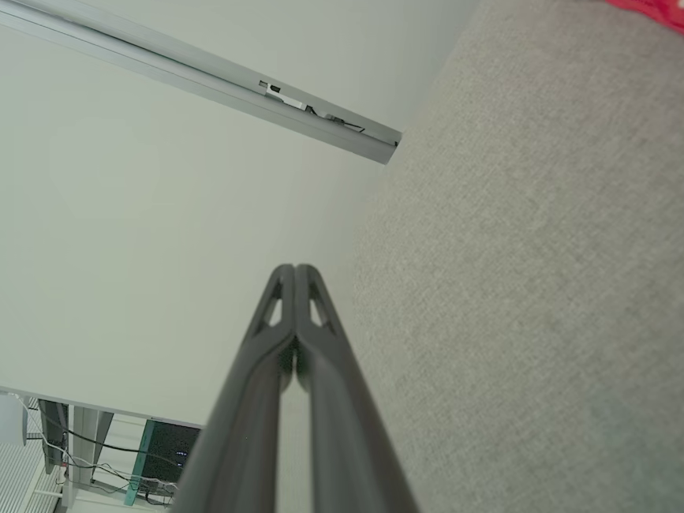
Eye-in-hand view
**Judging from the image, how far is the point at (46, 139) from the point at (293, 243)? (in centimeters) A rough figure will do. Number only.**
48

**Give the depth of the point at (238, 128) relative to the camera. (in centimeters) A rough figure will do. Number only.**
64

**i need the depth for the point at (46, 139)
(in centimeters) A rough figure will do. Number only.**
61

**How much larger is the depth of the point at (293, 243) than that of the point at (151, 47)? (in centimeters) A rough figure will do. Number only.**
25

